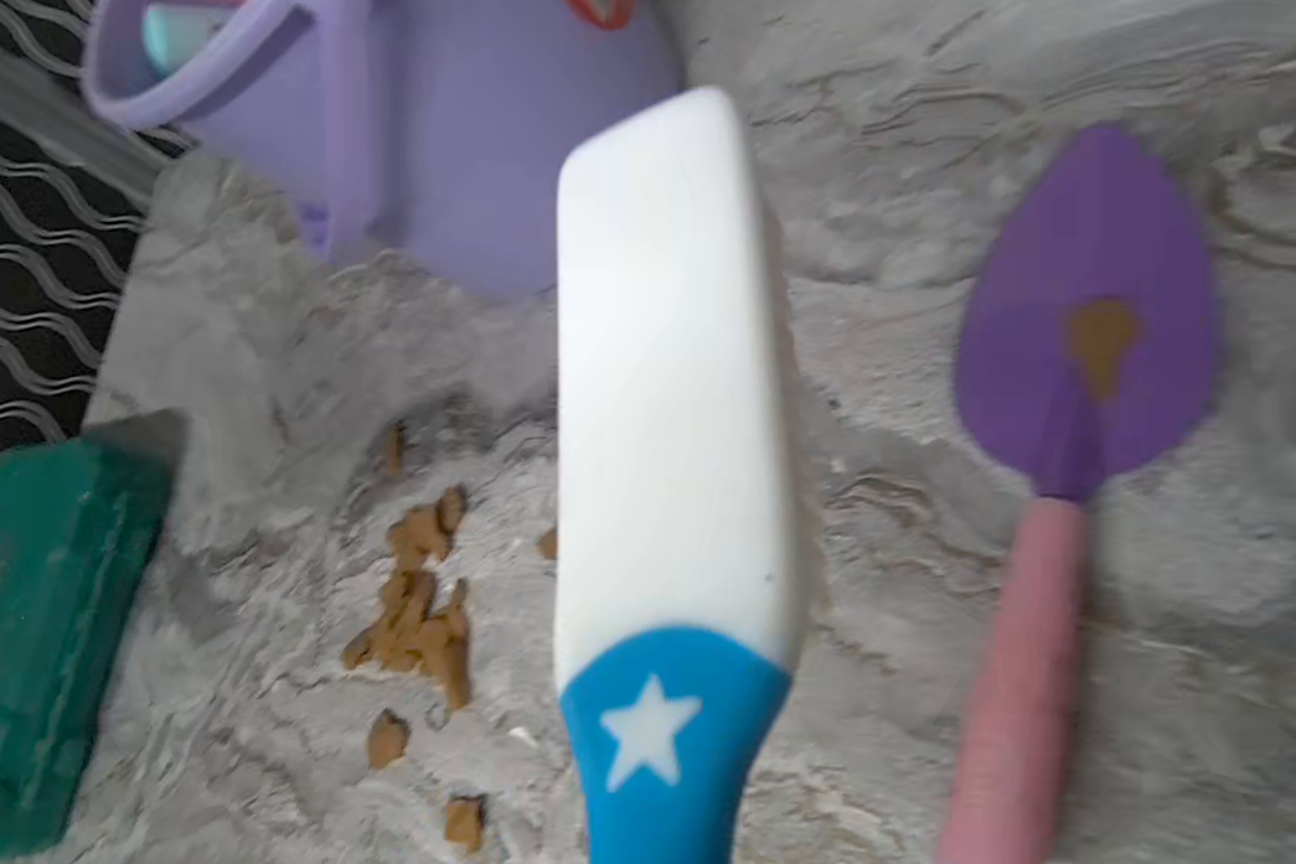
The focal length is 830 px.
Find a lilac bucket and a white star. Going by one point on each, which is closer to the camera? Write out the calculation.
Lilac bucket: at (414, 68), depth ~ 27.7 cm
White star: at (646, 725), depth ~ 9.3 cm
Depths: 9.3 < 27.7
Answer: white star
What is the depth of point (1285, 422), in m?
0.225
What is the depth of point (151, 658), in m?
0.515
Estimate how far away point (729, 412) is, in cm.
11.0
